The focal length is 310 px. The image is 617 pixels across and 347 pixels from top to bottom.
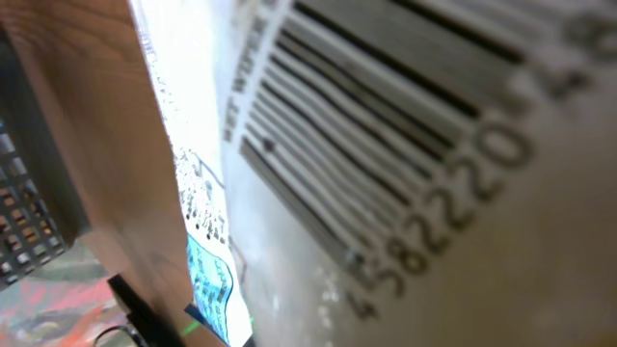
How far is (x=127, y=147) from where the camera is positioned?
9.80 inches

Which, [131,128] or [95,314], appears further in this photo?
[95,314]

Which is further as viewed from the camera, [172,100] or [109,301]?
[109,301]

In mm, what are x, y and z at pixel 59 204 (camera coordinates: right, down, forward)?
(-395, 52, 497)

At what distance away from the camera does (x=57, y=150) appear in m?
0.469

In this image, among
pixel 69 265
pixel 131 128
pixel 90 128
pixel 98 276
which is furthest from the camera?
pixel 98 276

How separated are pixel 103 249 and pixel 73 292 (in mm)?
447

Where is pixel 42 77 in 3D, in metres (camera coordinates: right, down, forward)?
(-0.297, -0.107, 0.350)

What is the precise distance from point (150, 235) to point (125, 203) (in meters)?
0.049

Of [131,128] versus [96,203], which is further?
[96,203]

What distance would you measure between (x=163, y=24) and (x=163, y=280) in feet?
0.939

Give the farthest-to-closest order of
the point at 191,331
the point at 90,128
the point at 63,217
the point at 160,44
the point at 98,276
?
1. the point at 98,276
2. the point at 63,217
3. the point at 191,331
4. the point at 90,128
5. the point at 160,44

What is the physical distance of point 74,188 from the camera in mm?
504

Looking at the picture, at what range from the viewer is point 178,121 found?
0.558ft

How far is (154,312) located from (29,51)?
36.9cm

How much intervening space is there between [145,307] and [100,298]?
0.590 metres

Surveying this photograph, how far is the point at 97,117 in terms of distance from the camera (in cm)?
27.1

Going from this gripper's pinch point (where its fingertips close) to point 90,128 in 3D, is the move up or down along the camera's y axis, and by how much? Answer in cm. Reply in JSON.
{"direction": "up", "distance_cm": 7.7}

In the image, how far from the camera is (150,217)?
0.280 m

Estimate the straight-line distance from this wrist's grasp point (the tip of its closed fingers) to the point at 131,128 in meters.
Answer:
0.194

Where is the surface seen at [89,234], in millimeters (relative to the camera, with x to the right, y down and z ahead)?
(-423, 122, 606)

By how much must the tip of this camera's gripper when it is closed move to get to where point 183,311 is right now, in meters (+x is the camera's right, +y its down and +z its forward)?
(-0.133, 0.117, 0.244)

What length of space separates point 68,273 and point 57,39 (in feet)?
2.614

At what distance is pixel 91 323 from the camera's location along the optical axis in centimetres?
92.8

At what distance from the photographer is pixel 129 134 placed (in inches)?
9.26

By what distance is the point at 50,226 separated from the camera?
497 millimetres
